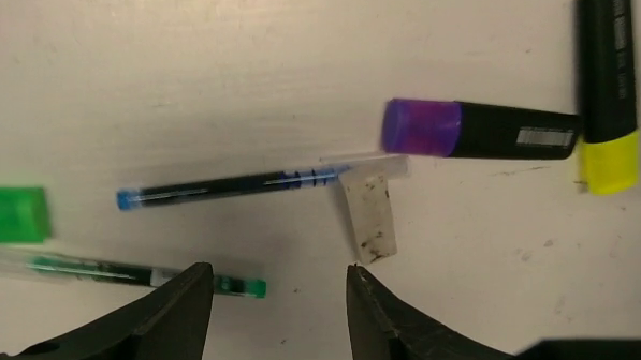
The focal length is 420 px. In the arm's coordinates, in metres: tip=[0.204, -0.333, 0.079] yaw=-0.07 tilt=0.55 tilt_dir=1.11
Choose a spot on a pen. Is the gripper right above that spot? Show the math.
Pen: pixel (56, 265)
Going straight down, the gripper lands at: (252, 209)
Offset right in the picture ≈ -0.096 m
Offset up in the picture ≈ -0.021 m
Picture right, in the arm's axes = (cos(yaw), sin(yaw)) = (cos(-0.07), sin(-0.07)) = (0.998, -0.070)
Picture up, in the arm's axes = (-sin(yaw), cos(yaw)) = (0.070, 0.998)
Move = offset right × picture right + offset up × picture up = -0.096 × (0.998, -0.070) + (-0.021) × (0.070, 0.998) = (-0.097, -0.014) m
New position = tip + move = (0.204, -0.333) + (-0.097, -0.014) = (0.107, -0.347) m
Length of the move = √((-0.097)² + (-0.014)²) = 0.098 m
Lined up (within 0.02 m)? 0.098 ≥ 0.02, so no
